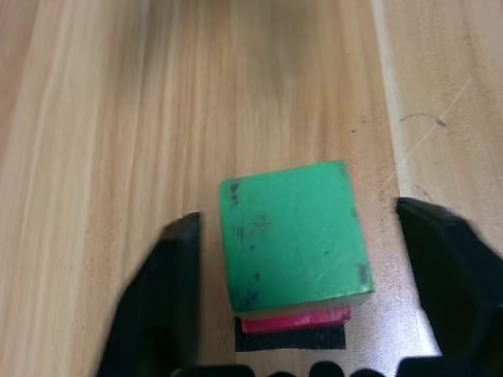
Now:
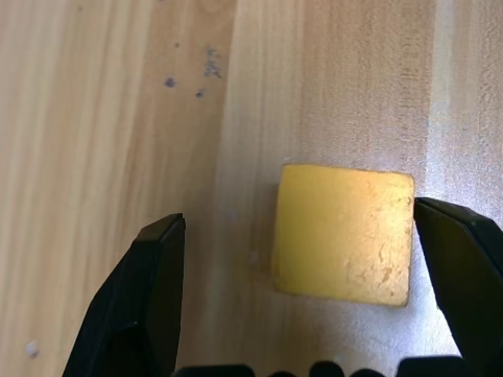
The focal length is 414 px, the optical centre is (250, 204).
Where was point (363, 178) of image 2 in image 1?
moved
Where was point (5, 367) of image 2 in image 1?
out of view
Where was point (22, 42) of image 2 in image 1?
out of view
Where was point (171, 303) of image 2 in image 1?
on the gripper
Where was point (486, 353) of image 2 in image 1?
on the gripper
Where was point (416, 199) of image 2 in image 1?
on the gripper
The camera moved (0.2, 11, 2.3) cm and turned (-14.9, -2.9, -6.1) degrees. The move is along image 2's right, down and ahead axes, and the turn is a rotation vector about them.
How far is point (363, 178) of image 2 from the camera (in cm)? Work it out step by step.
Match in image 1: it moved, so can't triangulate
Estimated depth ~ 11.9 cm
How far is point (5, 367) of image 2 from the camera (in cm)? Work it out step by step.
Match in image 1: out of view, so can't triangulate
Estimated depth ~ 16.0 cm
